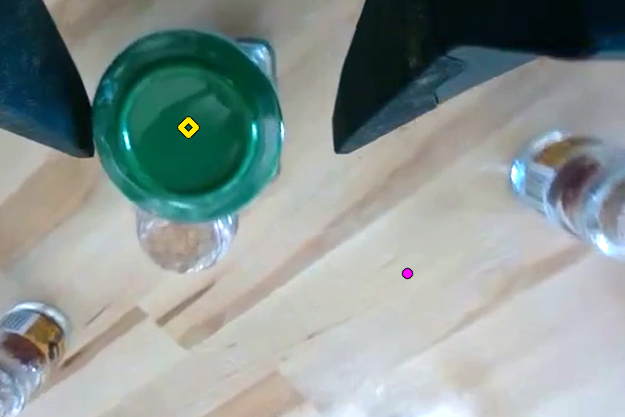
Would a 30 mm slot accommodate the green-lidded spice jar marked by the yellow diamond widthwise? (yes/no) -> No.
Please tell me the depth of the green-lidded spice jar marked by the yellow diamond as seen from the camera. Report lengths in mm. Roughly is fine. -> ~93 mm.
